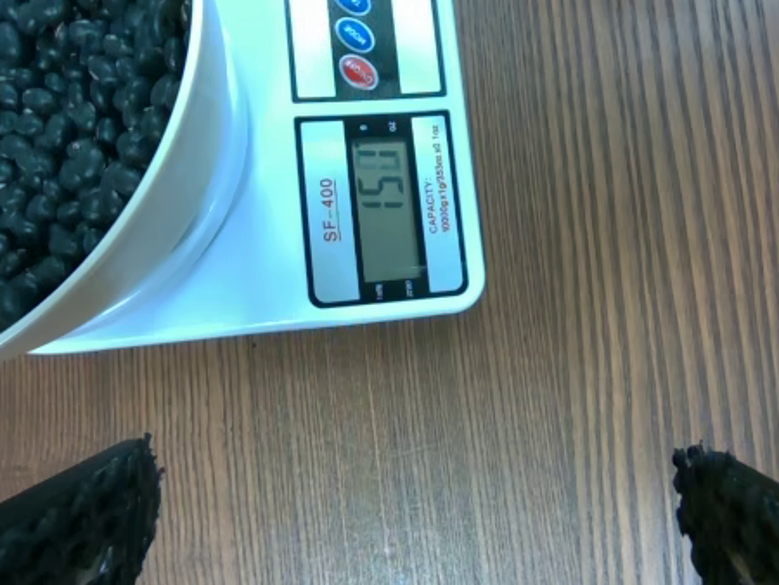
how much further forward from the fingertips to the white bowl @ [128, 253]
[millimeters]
43
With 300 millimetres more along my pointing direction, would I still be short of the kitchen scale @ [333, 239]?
No.
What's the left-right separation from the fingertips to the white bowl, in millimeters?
left: 67
